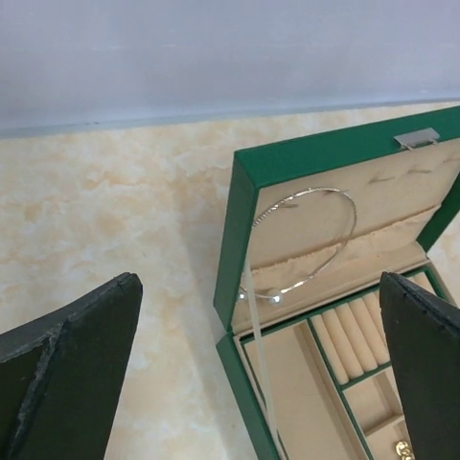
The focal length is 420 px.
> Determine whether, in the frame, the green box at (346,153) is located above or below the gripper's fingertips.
above
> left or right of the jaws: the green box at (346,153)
right
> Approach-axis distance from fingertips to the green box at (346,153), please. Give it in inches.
4.2in
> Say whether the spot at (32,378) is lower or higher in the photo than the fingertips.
lower
